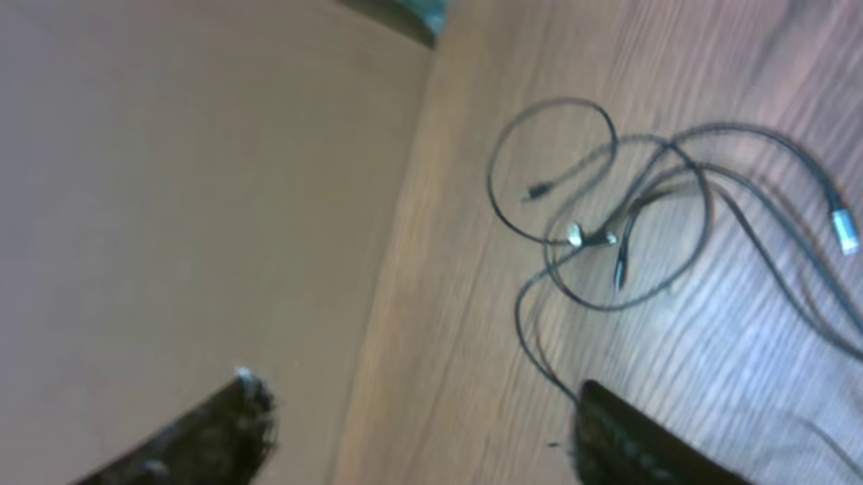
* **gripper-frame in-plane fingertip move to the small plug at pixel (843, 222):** Right by 29.5cm, down by 4.6cm.
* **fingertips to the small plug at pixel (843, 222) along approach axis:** 21.7cm.
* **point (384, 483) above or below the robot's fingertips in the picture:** Below.
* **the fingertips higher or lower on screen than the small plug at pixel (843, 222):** Lower.
